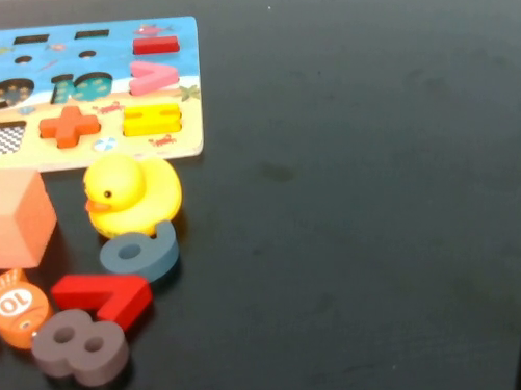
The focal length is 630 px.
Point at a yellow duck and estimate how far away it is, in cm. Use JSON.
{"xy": [132, 195], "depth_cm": 29.8}
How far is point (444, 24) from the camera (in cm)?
48.5
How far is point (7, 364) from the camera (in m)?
0.26
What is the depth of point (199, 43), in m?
0.47
